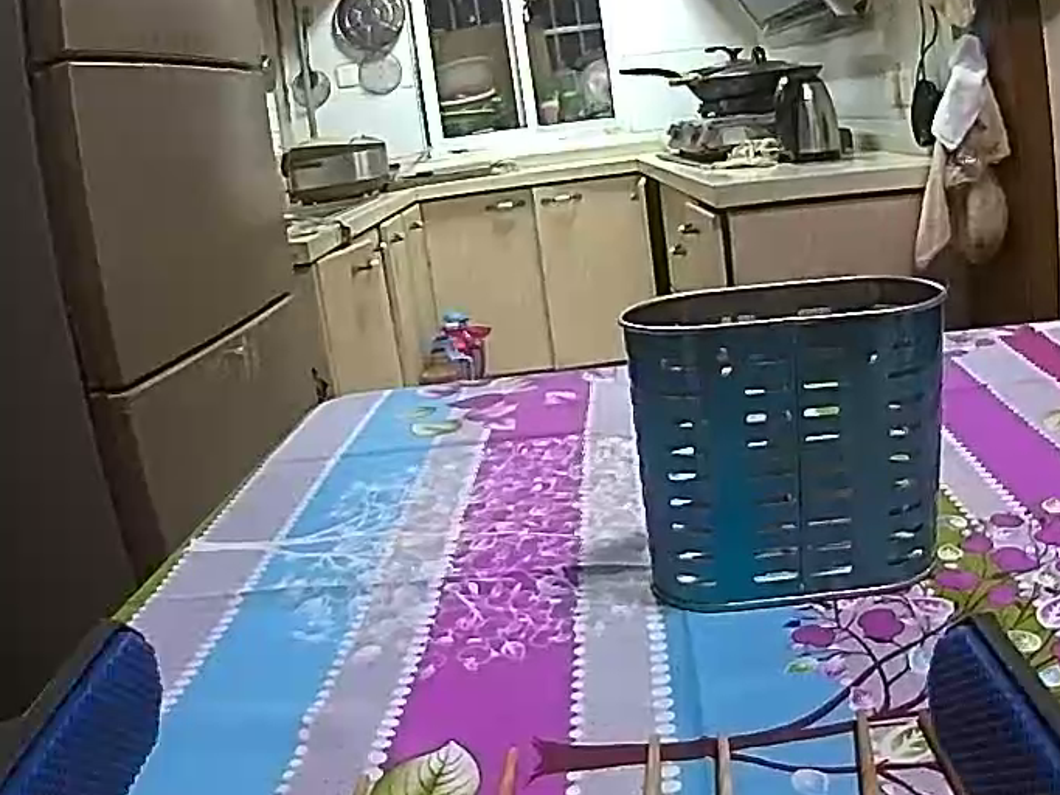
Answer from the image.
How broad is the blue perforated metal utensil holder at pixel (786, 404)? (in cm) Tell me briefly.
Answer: 14.4 centimeters or so.
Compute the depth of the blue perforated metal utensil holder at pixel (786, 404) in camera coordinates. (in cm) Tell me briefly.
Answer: Approximately 41.9 centimeters.
